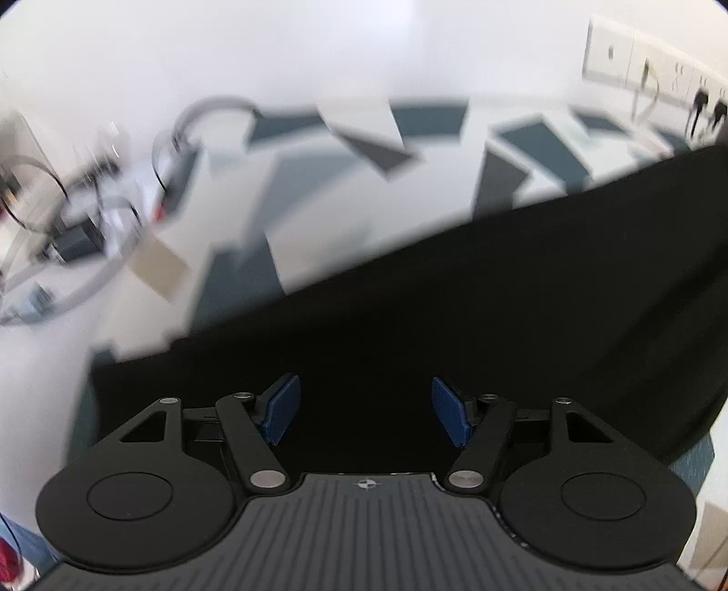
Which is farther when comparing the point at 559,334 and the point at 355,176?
the point at 355,176

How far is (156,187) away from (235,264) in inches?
8.79

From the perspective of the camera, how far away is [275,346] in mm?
211

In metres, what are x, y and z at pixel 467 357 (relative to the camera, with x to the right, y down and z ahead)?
(0.061, 0.035, 0.197)

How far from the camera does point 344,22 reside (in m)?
0.31

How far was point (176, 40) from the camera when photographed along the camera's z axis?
0.29 metres

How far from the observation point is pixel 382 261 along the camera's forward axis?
0.798ft

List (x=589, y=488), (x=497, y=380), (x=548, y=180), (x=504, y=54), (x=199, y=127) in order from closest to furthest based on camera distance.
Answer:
(x=589, y=488), (x=497, y=380), (x=548, y=180), (x=504, y=54), (x=199, y=127)

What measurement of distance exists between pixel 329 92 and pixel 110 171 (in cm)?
35.9

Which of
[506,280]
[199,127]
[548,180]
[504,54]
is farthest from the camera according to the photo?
[199,127]

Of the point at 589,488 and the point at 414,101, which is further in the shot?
the point at 414,101

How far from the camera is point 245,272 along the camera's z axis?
0.26 meters

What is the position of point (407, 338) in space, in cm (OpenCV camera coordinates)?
(2.6, 2.5, 20.7)

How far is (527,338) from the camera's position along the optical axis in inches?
7.82

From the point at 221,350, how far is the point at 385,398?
113mm

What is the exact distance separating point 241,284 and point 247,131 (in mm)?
250

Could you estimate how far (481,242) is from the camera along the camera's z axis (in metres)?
0.24

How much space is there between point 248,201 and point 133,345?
0.18 m

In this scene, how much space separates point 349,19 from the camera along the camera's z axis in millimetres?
305

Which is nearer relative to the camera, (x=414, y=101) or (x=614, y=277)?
(x=614, y=277)

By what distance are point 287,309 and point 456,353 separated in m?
0.12

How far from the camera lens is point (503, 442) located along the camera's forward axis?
0.239 ft

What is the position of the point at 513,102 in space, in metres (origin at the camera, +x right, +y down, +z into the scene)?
(0.207, -0.275, 0.386)
